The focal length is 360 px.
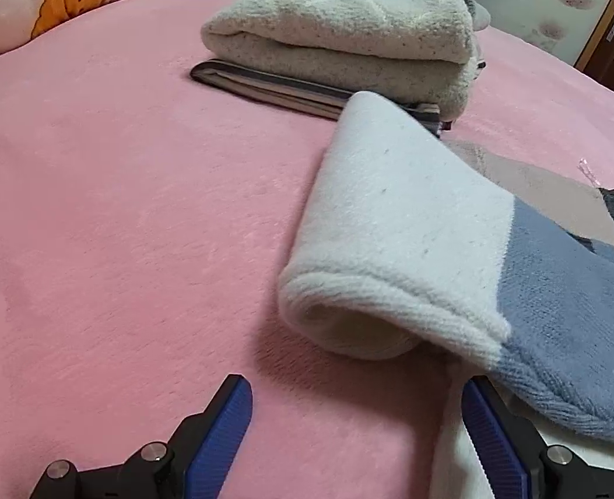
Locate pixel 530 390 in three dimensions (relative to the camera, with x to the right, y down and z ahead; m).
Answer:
(0.075, 0.046, 0.097)

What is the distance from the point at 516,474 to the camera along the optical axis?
0.190ft

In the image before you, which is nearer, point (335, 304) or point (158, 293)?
point (335, 304)

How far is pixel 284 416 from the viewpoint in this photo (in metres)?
0.115

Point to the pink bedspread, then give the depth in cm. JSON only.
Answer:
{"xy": [93, 244], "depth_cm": 15.3}

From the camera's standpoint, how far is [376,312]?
9.4 cm

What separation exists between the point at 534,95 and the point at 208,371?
0.604 metres

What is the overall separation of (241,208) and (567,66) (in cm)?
143.1

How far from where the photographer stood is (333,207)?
0.402 feet

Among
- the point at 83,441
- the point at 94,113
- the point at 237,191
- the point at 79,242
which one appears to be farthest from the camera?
the point at 94,113

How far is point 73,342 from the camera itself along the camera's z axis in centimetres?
11.6

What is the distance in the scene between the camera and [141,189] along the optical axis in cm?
18.3

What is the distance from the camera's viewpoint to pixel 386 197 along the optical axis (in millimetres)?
125

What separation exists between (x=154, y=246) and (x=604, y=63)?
310.1cm

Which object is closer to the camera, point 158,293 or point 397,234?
point 397,234

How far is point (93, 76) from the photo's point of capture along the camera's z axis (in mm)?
277

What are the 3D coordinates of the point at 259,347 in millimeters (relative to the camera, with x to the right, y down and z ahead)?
(-18, 37, 132)

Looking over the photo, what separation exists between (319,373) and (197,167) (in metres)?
0.139
